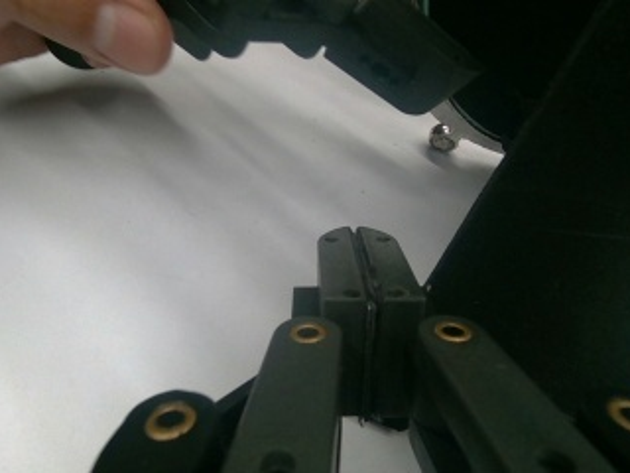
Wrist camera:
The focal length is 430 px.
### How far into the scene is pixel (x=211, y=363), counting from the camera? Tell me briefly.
In camera coordinates, pixel (x=211, y=363) has a depth of 120 mm.

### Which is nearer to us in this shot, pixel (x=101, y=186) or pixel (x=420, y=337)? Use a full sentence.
Looking at pixel (x=101, y=186) and pixel (x=420, y=337), the camera sits closer to pixel (x=420, y=337).

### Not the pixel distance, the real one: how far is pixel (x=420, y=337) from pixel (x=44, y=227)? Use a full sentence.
A string stretched from pixel (x=420, y=337) to pixel (x=44, y=227) would measure 131 mm.

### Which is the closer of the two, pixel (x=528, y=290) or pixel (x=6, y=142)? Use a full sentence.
In this photo, of pixel (x=528, y=290) and pixel (x=6, y=142), the one closer to the camera is pixel (x=528, y=290).

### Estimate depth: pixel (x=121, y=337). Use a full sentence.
In this image, the depth of pixel (x=121, y=337) is roughly 122 mm.

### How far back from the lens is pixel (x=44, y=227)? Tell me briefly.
The depth of pixel (x=44, y=227) is 142 mm.

